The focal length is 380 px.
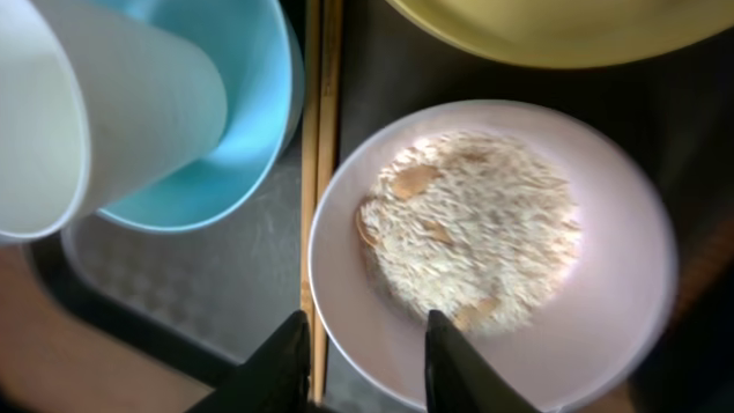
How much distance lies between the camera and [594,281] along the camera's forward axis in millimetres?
146

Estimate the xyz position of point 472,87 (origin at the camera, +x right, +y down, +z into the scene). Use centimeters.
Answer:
(4.5, -5.1, 16.0)

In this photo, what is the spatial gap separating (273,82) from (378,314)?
114 mm

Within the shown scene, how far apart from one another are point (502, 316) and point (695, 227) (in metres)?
0.088

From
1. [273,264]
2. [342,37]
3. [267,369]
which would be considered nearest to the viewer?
[267,369]

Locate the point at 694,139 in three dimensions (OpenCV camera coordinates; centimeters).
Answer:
(13.1, -2.7, 15.1)

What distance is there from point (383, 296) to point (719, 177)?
147mm

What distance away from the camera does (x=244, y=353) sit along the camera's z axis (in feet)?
0.723

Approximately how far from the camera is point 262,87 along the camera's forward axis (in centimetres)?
17.0

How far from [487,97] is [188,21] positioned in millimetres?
136

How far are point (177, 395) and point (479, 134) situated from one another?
24.3 cm

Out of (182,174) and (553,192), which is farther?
(182,174)

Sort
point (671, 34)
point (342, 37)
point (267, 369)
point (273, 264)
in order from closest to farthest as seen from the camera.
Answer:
point (267, 369), point (671, 34), point (342, 37), point (273, 264)

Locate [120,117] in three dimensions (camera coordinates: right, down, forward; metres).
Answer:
(-0.072, -0.026, 0.108)

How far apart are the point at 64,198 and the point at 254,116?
8.1 centimetres

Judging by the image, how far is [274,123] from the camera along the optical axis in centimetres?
17.0

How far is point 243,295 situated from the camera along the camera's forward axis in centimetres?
21.0

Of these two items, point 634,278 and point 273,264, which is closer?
point 634,278

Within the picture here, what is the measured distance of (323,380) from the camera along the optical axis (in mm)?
215

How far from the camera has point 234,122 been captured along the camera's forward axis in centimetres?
17.5

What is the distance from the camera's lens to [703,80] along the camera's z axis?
14.5cm

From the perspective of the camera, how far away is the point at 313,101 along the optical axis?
0.563 feet

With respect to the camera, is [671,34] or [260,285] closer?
[671,34]
